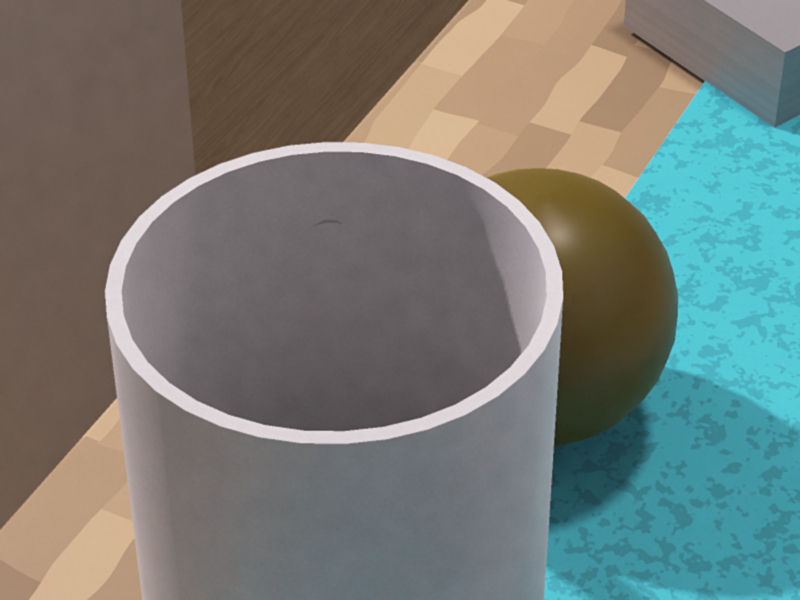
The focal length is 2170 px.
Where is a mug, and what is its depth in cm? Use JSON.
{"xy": [337, 343], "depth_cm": 47.0}
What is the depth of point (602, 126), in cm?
63.2
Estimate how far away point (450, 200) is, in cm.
43.5
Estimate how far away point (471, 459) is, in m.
0.388
